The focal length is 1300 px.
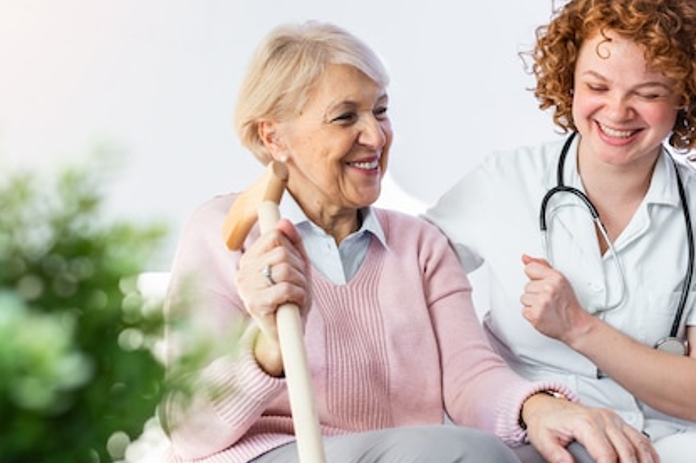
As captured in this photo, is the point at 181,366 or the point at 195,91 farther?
the point at 195,91

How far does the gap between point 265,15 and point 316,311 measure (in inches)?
75.0

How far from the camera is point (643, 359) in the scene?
1871 millimetres

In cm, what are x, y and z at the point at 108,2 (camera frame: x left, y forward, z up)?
(59, 319, 56)

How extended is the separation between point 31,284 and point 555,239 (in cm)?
153

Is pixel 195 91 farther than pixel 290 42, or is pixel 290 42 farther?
pixel 195 91

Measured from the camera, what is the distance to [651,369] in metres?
1.87

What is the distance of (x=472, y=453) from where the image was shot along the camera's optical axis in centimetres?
147

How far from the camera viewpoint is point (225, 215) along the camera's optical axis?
1840 mm

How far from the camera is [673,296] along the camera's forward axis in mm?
2009

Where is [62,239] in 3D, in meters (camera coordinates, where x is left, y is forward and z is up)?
(0.13, 0.60, 0.00)

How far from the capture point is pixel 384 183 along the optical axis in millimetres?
3836

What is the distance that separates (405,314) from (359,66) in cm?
38

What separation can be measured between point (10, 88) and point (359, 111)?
1.34 m

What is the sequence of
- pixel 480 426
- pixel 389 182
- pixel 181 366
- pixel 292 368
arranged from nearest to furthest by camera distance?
pixel 181 366
pixel 292 368
pixel 480 426
pixel 389 182

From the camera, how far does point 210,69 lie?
3.40 m

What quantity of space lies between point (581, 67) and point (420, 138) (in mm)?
1947

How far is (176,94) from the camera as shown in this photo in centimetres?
332

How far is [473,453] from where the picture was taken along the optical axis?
1.47 meters

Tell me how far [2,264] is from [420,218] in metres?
1.50

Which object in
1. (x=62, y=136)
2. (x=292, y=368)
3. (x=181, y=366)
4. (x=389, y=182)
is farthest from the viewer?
(x=389, y=182)

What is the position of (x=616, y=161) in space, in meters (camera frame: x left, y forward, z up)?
(-0.42, 2.03, 0.11)

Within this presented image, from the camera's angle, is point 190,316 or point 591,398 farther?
point 591,398
